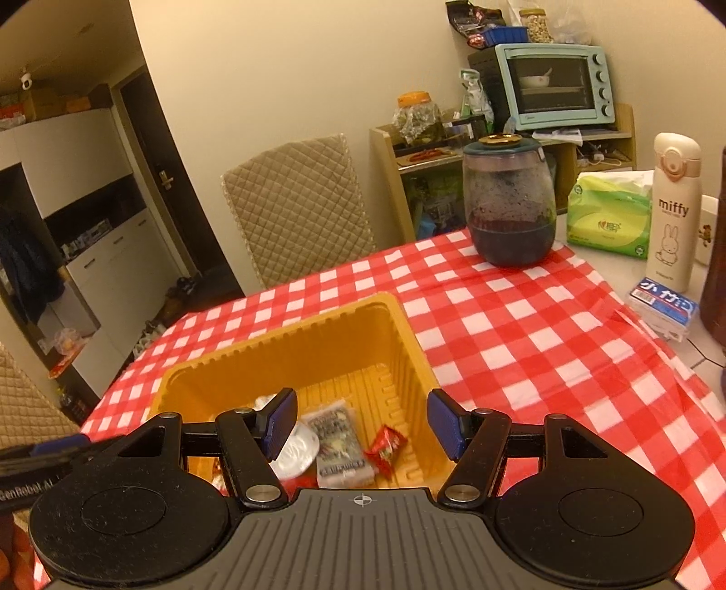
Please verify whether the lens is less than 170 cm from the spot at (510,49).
yes
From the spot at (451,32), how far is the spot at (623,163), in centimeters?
about 79.6 cm
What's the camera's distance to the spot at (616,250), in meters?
about 0.375 m
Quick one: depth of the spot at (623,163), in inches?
about 32.9 in
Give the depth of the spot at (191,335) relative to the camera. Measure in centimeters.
about 53.6 cm
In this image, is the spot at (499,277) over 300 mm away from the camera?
yes
